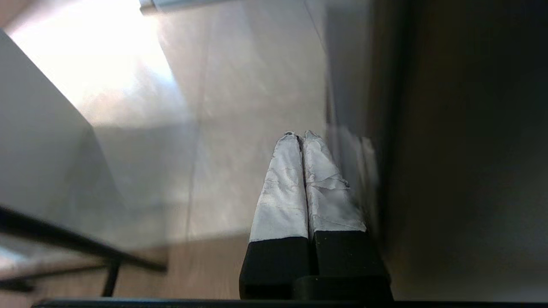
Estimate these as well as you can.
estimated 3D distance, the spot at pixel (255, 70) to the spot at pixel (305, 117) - 40.3 cm
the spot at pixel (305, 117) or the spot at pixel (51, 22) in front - The spot at pixel (305, 117)
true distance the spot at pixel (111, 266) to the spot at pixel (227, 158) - 50.1 cm
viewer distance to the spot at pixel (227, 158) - 100.4 cm
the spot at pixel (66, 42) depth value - 182.4 cm
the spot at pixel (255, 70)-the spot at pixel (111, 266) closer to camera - The spot at pixel (111, 266)
